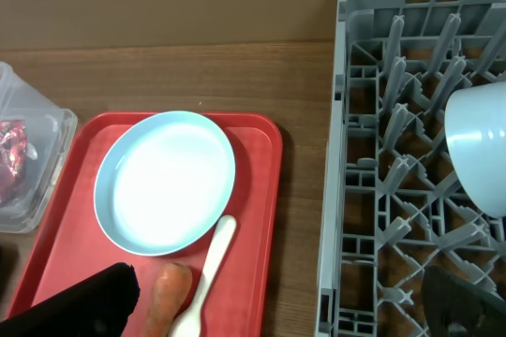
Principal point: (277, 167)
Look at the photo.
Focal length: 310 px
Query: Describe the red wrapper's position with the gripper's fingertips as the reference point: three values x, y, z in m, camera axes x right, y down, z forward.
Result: (-0.332, -0.064, 0.271)
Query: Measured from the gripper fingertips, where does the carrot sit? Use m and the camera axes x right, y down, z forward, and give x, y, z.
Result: (-0.105, 0.086, 0.206)
